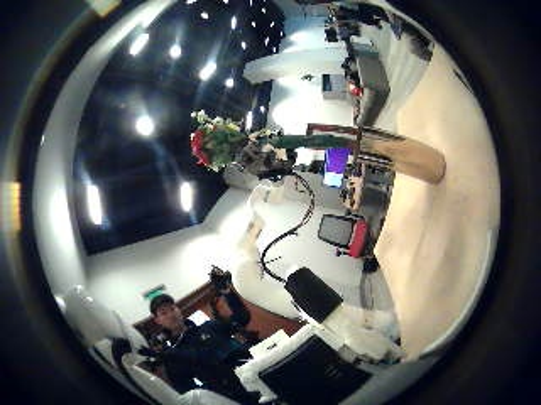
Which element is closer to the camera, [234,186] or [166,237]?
[166,237]

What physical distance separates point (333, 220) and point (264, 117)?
4144 mm

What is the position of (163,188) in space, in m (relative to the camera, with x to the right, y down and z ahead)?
(-2.298, -0.257, 2.349)

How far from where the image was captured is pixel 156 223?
7.600ft

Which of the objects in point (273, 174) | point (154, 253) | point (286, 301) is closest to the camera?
point (286, 301)

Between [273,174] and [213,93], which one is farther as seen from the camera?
[213,93]

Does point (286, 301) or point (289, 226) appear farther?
point (289, 226)

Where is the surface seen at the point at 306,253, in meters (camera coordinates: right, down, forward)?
(0.669, 0.911, 1.999)

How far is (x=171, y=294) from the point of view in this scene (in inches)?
47.70

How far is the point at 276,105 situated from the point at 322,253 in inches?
180.01

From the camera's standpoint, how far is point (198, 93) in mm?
2227

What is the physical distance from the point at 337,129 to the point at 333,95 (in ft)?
3.374

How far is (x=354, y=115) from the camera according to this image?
2.514 metres

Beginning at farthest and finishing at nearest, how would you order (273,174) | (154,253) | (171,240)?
(171,240) > (154,253) > (273,174)

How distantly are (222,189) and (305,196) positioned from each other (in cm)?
256.8

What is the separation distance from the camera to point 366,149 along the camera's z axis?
25.2cm

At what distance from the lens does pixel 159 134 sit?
1.940m

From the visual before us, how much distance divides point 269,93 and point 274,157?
17.173ft

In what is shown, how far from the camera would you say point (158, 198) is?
2282 mm

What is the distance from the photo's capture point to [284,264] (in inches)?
75.60

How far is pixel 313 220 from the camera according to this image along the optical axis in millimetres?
2328

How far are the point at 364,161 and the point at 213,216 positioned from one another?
130.48 inches

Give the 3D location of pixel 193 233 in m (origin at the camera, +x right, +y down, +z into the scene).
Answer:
(-1.645, 0.765, 2.590)
